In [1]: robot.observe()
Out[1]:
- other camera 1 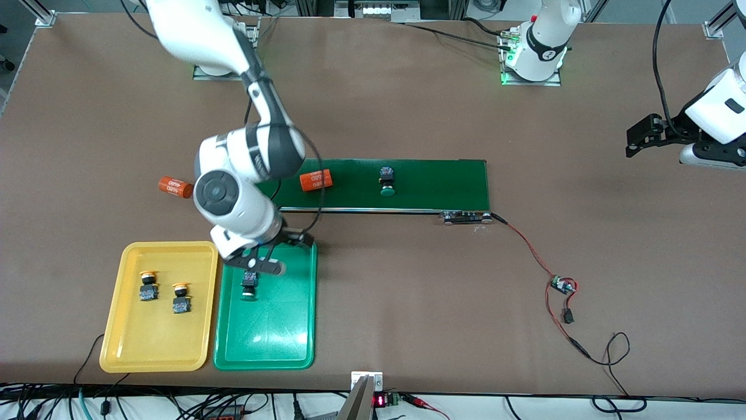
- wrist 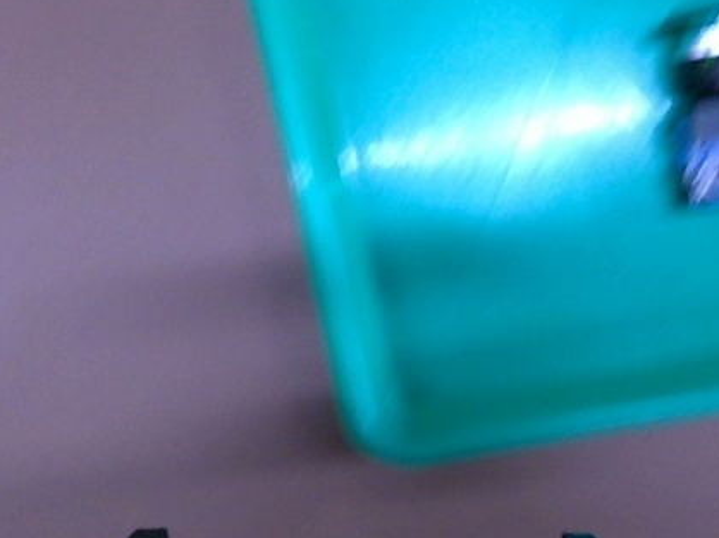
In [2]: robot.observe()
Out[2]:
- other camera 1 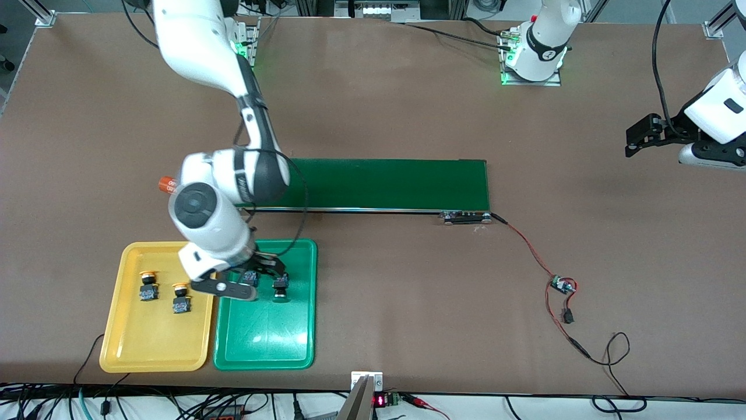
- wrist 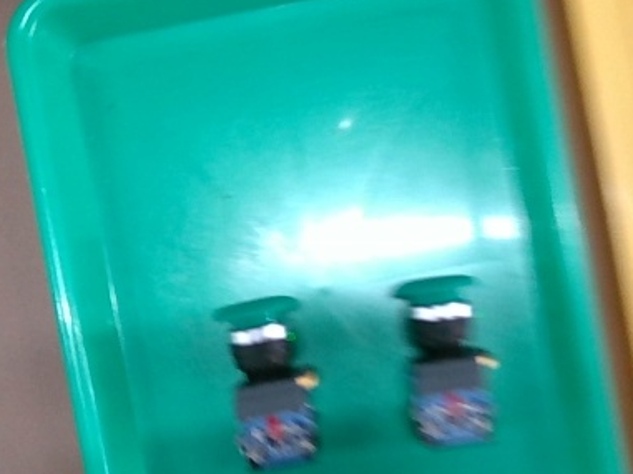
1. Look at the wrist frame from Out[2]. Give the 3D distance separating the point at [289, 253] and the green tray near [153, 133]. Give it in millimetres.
93 mm
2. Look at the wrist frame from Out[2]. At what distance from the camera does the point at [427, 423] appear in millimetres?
294 mm
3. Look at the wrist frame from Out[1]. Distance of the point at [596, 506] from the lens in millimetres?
303 mm
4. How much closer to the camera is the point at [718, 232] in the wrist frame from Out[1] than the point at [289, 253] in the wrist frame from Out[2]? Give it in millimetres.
48 mm
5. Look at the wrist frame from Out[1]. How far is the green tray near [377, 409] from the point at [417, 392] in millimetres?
23 mm
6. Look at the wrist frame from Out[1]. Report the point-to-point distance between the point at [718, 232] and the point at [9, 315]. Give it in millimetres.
338 mm
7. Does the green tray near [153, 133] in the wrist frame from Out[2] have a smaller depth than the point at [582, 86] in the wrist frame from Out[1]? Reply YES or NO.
NO
